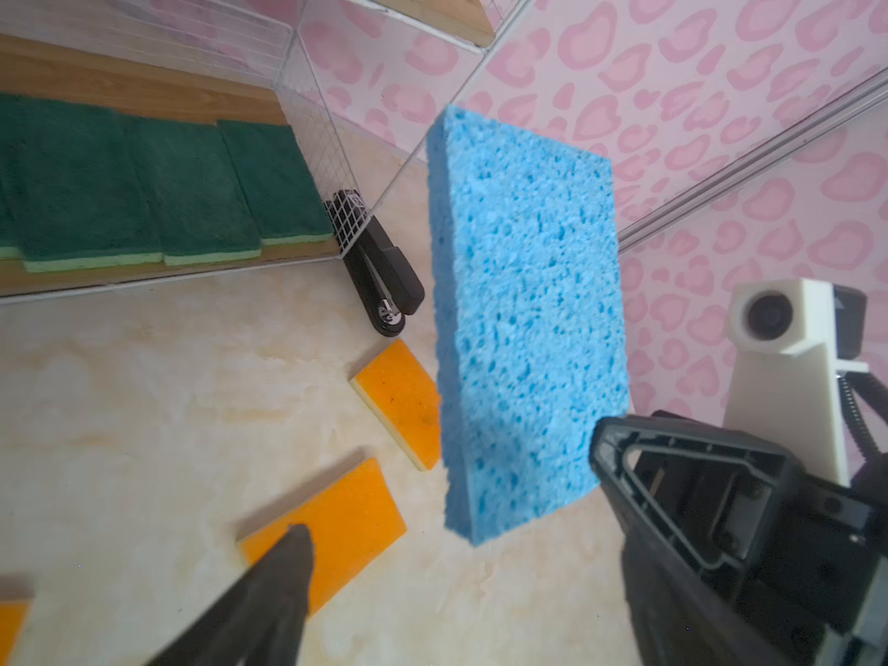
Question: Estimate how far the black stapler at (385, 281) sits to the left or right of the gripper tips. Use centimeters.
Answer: It comes to 7.8 centimeters left.

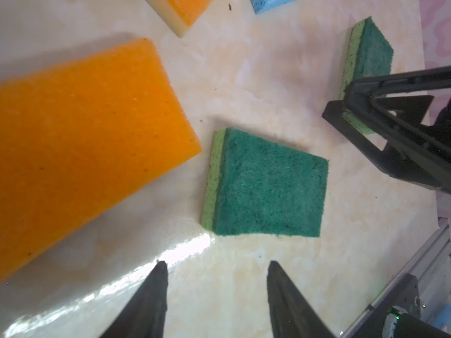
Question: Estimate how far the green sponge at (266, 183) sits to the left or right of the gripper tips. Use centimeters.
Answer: It comes to 4.1 centimeters right.

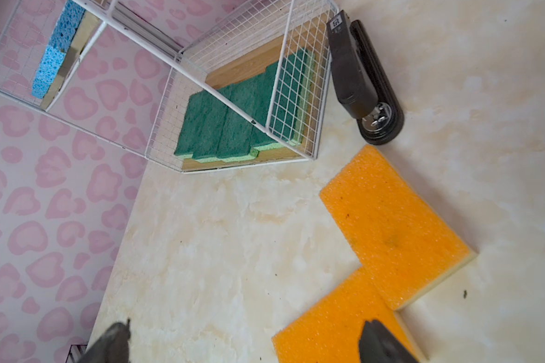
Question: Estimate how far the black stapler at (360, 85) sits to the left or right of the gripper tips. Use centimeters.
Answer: It comes to 10.3 centimeters right.

